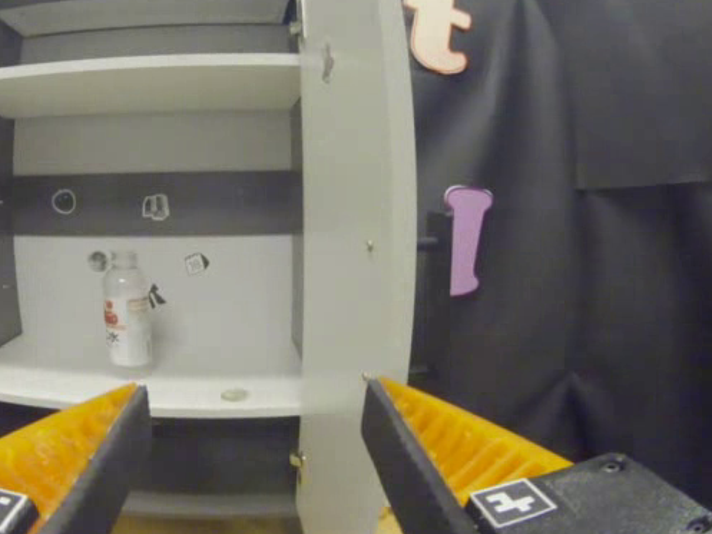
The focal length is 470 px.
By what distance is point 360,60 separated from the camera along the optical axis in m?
0.279

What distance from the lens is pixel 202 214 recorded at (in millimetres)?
732

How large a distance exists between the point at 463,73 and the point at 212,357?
0.938 m

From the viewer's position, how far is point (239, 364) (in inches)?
27.48

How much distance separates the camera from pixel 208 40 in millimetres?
653

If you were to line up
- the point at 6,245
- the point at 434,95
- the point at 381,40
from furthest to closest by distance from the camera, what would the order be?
1. the point at 434,95
2. the point at 6,245
3. the point at 381,40

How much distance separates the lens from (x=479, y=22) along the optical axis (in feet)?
3.373

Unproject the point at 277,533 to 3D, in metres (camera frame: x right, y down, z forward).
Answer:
(-0.097, 0.529, 0.662)

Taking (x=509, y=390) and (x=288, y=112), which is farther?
(x=509, y=390)

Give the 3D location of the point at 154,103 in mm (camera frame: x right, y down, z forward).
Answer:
(-295, -276, 594)

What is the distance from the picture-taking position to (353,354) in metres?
0.341

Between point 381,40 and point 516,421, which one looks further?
point 516,421

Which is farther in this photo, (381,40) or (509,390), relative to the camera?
(509,390)

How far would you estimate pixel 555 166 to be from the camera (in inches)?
43.82

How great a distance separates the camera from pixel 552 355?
1.210m

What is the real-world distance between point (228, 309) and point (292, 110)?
1.315 feet

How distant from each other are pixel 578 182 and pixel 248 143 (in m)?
0.893

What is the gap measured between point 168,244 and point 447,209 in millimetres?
658

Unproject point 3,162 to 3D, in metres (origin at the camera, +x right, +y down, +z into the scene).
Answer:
(-0.554, -0.177, 0.552)

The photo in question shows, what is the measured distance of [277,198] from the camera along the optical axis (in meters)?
0.767

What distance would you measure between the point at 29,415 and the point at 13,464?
74.3cm

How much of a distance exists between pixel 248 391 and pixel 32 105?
56.2cm

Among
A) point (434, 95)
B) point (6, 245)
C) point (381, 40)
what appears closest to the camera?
point (381, 40)
